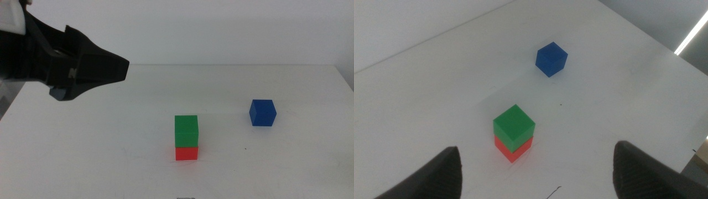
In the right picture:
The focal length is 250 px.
the blue cube seen at 551,58 - width (centimetres): 7.1
the blue cube seen at 551,58 camera distance (centimetres): 57.1
